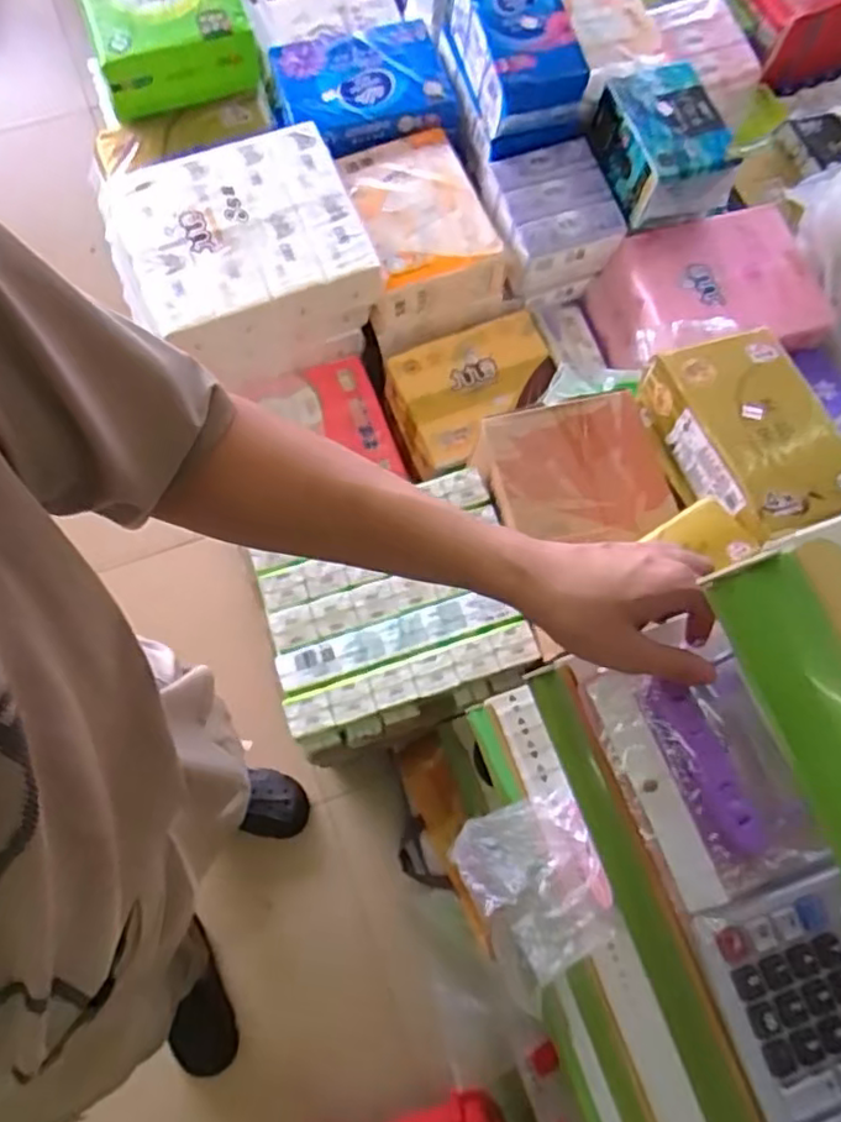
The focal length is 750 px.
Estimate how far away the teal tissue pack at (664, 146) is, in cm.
119.0
